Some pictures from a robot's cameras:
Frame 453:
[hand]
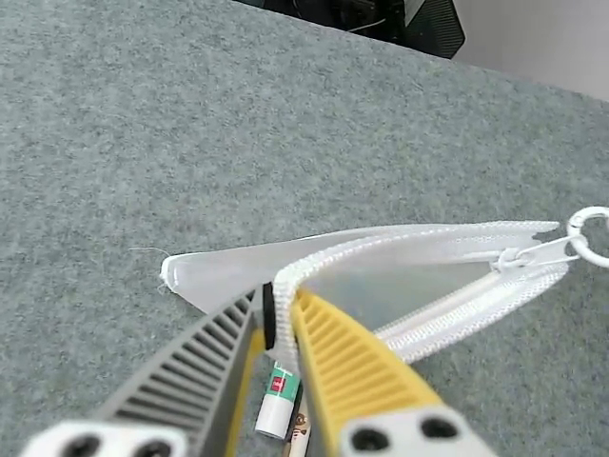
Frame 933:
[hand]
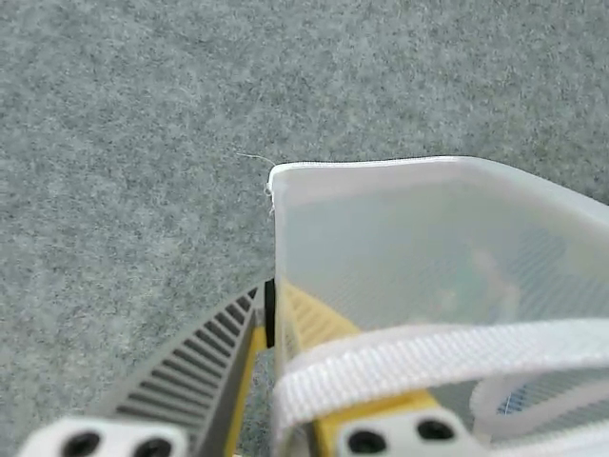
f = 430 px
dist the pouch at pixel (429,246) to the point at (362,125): 8.5 centimeters
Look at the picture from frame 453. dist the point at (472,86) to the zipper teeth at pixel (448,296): 38.2 centimeters
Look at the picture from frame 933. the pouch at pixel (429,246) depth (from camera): 25.8 centimeters
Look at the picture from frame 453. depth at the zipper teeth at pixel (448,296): 16.8 centimeters
